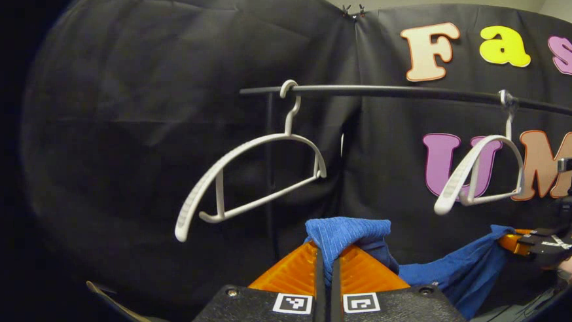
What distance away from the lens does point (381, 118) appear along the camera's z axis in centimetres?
80.3

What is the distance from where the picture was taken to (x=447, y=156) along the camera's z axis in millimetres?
599

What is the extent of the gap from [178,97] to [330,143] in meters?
0.607

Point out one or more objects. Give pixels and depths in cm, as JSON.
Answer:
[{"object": "blue ribbed garment", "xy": [347, 232], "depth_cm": 12.9}, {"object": "black rail", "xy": [421, 93], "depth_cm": 22.2}]

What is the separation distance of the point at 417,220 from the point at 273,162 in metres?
0.731

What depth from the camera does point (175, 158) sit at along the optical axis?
455 millimetres

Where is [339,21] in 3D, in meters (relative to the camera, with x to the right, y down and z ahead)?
(0.222, -0.762, 0.777)

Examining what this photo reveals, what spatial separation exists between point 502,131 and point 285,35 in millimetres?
864

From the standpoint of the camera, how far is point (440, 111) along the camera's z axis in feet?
1.969

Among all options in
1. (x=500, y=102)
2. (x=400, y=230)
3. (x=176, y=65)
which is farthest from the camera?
(x=400, y=230)

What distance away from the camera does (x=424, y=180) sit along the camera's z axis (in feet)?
2.228

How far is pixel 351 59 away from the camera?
33.28 inches

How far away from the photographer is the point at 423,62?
0.618 m

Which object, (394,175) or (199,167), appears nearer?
(199,167)

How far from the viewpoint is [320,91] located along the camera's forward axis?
0.275 metres

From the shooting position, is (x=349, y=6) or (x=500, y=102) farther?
(x=349, y=6)

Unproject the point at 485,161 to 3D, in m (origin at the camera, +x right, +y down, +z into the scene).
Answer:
(0.682, 0.023, 0.482)

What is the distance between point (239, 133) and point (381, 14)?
97.4cm
